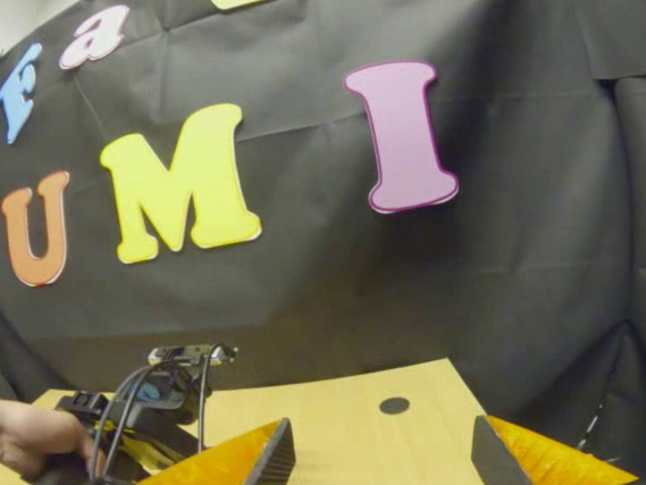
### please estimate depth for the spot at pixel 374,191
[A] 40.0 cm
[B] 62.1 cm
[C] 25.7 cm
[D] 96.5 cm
B

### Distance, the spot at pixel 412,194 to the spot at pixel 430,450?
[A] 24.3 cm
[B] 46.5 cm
B

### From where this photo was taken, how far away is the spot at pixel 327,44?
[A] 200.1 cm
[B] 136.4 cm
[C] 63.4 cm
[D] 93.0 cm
C

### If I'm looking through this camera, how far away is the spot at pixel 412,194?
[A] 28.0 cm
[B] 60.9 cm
B

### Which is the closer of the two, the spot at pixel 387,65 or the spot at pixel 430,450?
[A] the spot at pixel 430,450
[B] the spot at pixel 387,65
A

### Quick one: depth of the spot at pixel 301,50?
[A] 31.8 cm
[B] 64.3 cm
B

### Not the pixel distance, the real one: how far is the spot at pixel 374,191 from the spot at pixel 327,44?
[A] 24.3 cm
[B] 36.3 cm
B

